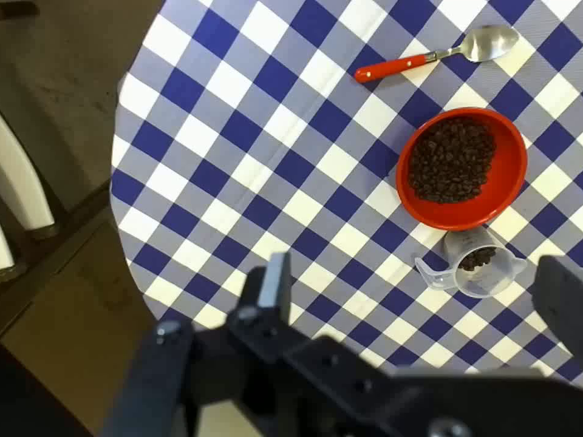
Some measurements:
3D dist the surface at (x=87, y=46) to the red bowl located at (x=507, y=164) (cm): 119.9
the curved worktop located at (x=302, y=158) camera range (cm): 60.5
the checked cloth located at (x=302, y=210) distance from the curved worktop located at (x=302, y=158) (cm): 7.7
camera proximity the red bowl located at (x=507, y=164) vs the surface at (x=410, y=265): red bowl located at (x=507, y=164)
